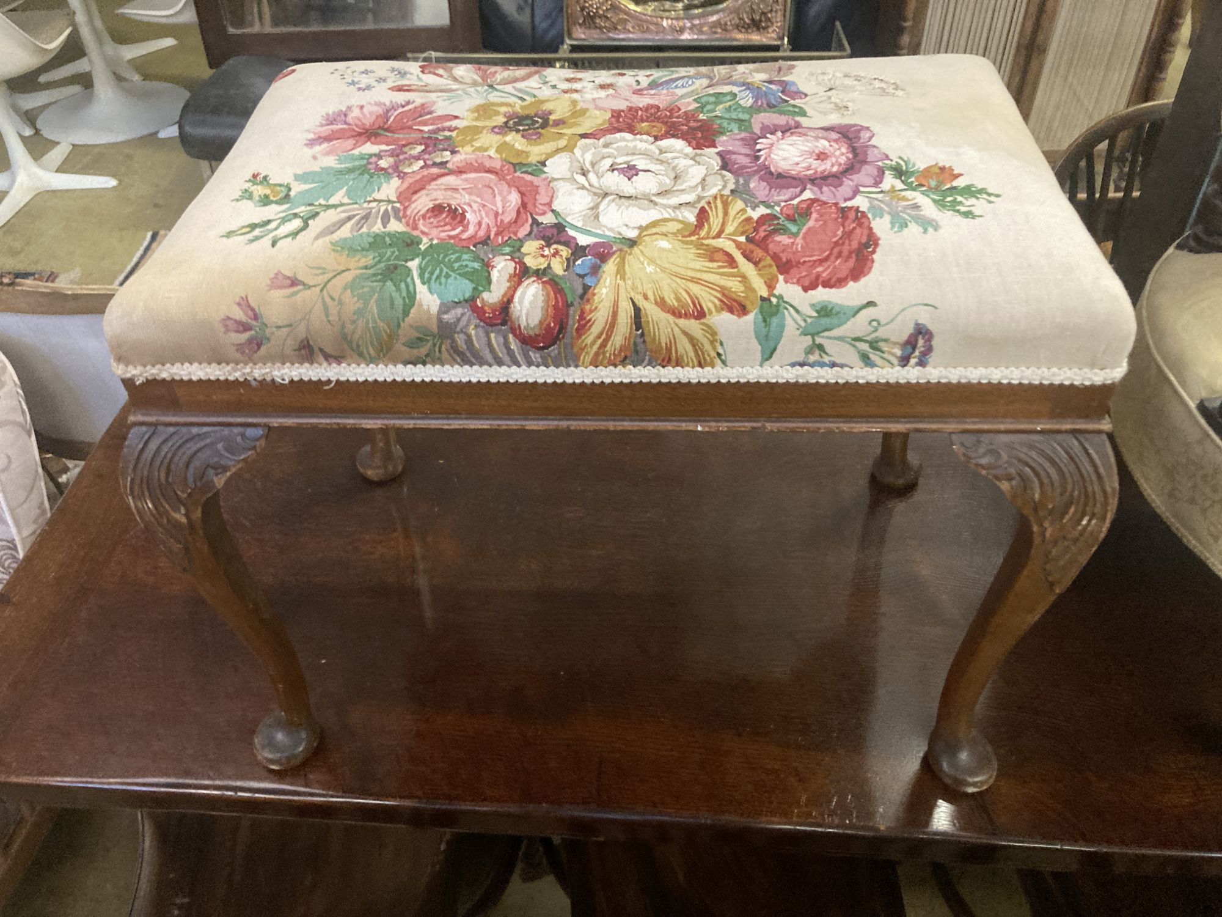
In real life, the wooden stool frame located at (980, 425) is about 0.562m long.
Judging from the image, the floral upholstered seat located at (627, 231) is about 0.526m long.
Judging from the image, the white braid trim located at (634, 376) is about 0.542m long.
